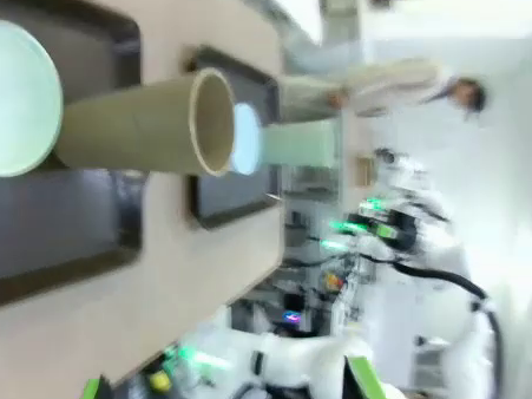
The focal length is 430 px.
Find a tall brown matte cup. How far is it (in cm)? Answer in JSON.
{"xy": [172, 125], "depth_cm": 33.4}
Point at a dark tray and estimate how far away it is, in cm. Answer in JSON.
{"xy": [222, 200], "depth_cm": 76.6}
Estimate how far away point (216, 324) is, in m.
0.983
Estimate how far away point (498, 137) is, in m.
4.060
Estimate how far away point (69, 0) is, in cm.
39.2
